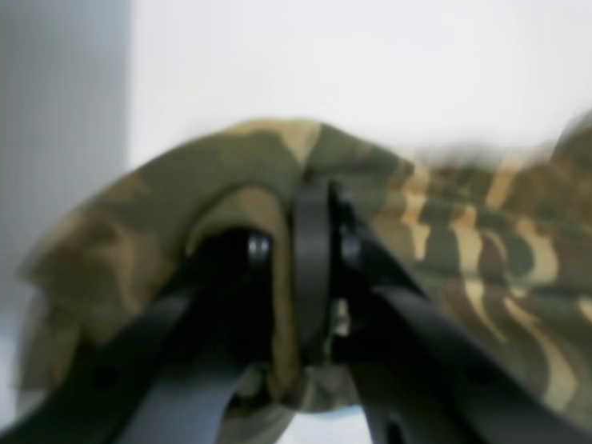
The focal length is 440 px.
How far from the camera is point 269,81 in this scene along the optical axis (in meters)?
0.334

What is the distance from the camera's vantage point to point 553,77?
356 mm

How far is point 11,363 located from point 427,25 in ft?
1.297

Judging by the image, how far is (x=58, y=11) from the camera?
0.326 m

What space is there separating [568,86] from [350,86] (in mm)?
182

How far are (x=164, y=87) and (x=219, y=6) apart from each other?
0.077 metres

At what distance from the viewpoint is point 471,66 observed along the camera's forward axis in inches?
13.85

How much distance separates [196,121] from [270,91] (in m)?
0.060

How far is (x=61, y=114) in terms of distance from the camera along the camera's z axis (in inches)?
12.50

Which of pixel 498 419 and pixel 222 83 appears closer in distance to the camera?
pixel 498 419

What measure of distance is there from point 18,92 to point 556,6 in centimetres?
42.7

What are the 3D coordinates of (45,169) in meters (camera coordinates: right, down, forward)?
(-0.179, -0.038, 0.311)

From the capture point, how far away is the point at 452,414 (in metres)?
0.058

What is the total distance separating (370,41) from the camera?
1.135 feet

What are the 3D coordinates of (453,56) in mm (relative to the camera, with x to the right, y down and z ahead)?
(126, -132, 351)

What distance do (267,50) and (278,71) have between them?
1.9cm

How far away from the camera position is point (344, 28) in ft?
1.131

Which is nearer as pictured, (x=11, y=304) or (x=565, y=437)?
(x=565, y=437)

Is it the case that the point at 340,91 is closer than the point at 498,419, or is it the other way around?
the point at 498,419

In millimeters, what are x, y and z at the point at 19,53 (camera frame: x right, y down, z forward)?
(-202, -123, 319)

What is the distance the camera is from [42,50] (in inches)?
12.66
